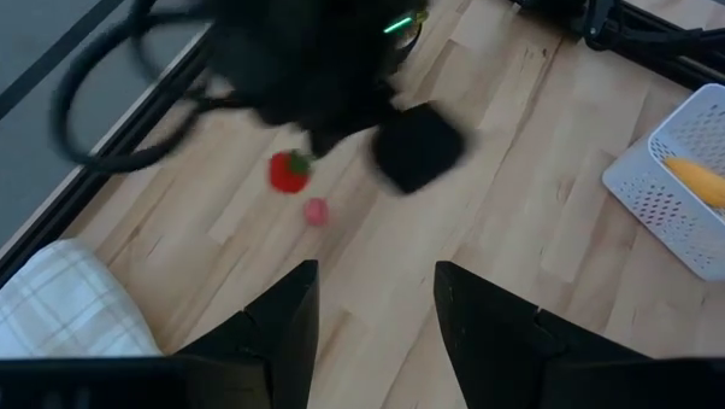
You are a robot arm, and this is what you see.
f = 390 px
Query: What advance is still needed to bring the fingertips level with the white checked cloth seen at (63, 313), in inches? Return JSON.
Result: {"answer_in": 7.7}
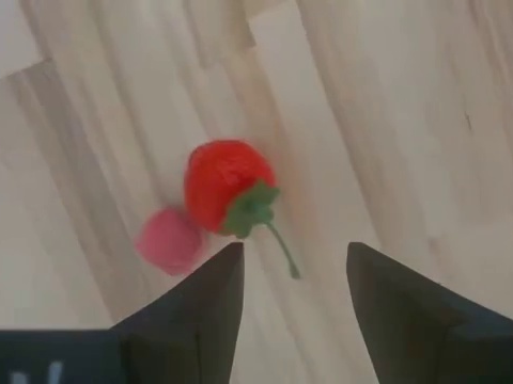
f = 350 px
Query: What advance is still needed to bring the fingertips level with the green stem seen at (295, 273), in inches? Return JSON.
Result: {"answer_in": 2.0}
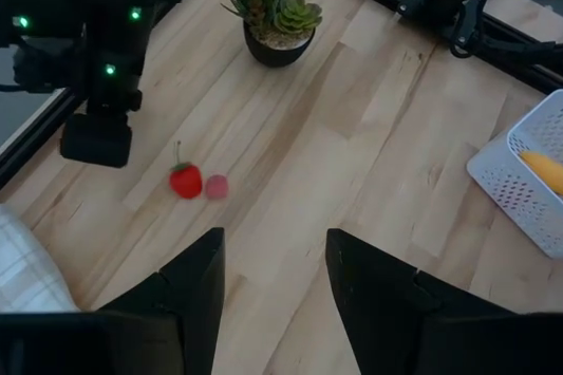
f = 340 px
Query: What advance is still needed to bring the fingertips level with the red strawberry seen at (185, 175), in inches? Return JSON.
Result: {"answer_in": 12.5}
